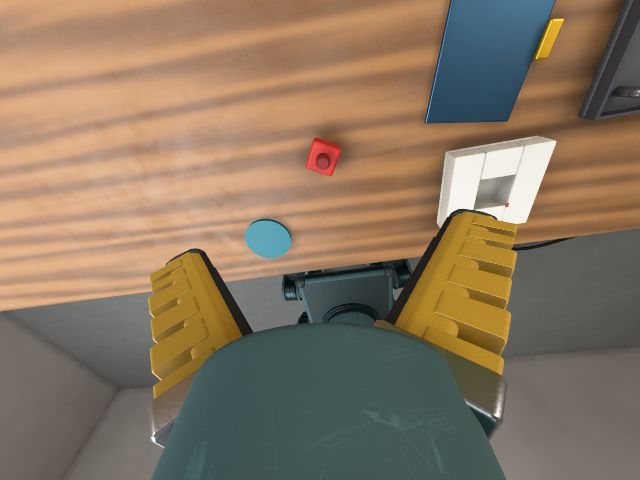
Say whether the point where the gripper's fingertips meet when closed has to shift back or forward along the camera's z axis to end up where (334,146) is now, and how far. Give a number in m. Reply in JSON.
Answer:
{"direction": "forward", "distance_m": 0.110}

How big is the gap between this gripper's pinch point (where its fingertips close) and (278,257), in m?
0.220

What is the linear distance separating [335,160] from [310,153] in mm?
25

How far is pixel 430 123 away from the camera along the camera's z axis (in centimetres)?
23.0

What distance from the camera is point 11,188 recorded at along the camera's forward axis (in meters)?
0.271

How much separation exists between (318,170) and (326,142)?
28 mm

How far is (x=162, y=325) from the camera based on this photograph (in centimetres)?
7.5

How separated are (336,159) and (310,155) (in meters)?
0.026

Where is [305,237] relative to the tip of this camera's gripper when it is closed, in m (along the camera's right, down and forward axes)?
(-0.021, -0.011, 0.191)

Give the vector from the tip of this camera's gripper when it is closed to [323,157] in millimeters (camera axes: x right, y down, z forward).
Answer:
(1, -85, 100)

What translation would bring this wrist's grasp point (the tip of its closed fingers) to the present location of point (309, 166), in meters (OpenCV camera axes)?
(-0.013, -0.081, 0.116)

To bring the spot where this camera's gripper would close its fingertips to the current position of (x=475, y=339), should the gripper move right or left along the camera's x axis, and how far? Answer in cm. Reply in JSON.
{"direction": "right", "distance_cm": 3.7}

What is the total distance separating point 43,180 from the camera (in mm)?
265

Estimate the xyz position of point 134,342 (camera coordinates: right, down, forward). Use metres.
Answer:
(-1.407, 0.777, 1.772)

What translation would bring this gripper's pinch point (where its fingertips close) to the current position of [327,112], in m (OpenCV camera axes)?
(0.005, -0.130, 0.106)

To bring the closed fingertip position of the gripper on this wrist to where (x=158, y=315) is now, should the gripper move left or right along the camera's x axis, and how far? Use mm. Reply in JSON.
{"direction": "left", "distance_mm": 57}

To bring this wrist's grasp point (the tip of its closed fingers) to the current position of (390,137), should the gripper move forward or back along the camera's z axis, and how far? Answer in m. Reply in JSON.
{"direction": "forward", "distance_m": 0.119}

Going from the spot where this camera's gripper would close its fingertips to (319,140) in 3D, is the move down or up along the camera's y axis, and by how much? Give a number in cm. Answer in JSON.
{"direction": "up", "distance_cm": 10.4}

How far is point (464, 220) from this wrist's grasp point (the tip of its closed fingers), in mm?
63

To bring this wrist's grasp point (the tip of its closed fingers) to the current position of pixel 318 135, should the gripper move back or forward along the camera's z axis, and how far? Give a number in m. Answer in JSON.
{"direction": "forward", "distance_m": 0.118}
